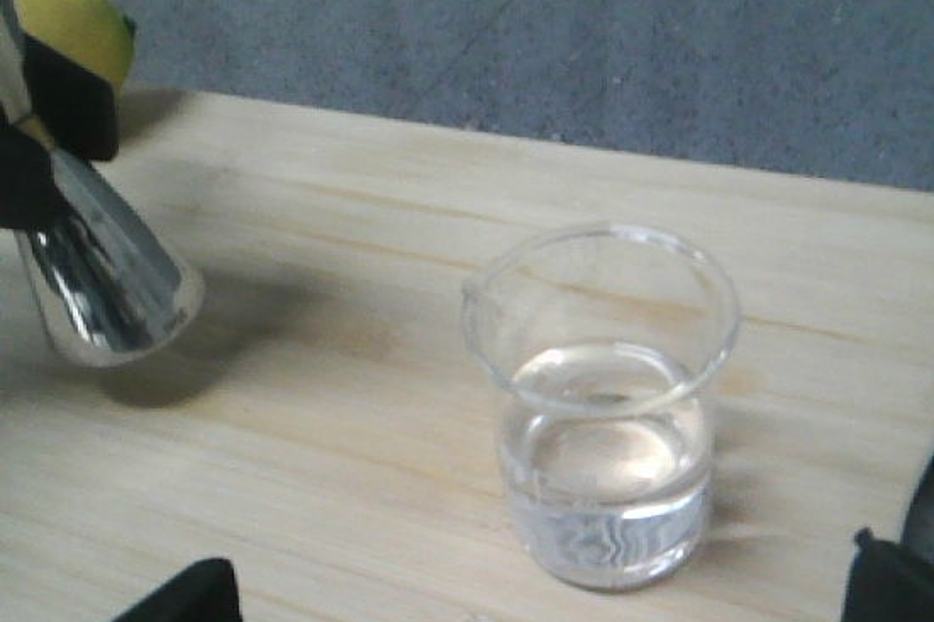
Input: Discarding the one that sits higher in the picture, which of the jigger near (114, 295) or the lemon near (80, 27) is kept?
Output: The jigger.
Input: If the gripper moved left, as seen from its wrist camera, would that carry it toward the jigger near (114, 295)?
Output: Yes.
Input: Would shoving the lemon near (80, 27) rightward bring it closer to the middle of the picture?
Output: Yes.
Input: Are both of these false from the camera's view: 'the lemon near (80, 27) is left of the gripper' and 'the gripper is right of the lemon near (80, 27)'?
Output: No.
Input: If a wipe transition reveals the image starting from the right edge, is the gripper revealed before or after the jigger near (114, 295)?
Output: Before.
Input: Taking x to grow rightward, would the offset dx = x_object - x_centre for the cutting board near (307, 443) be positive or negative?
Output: Negative.
